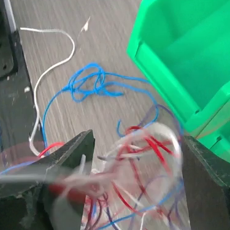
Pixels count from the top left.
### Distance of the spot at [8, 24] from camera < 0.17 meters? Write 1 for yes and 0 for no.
0

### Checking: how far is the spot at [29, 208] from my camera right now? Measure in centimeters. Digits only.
6.4

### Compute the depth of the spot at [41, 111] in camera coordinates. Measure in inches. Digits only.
13.8

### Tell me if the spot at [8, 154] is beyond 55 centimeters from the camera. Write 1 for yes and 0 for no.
0

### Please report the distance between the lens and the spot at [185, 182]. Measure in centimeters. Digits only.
12.3

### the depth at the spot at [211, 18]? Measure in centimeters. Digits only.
28.8

